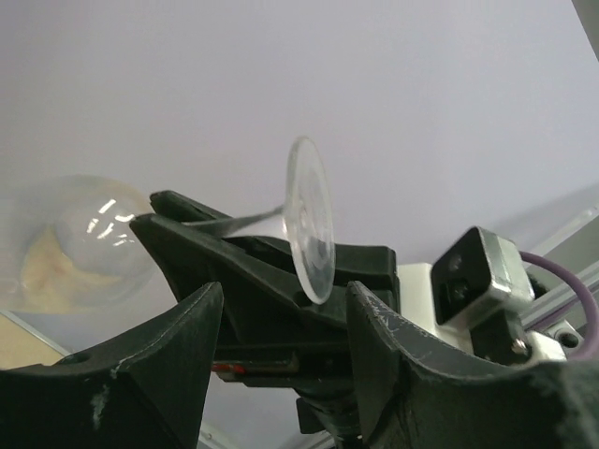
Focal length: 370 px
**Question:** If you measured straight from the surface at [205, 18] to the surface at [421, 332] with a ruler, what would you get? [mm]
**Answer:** 486 mm

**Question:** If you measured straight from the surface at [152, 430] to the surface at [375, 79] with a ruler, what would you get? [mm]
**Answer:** 516 mm

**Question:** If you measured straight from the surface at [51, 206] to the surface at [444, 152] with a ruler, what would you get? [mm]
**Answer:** 600 mm

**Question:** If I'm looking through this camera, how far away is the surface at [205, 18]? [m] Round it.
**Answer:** 0.45 m

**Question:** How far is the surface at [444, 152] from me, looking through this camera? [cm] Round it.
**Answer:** 57 cm

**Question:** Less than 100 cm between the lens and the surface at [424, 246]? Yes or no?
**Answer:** yes

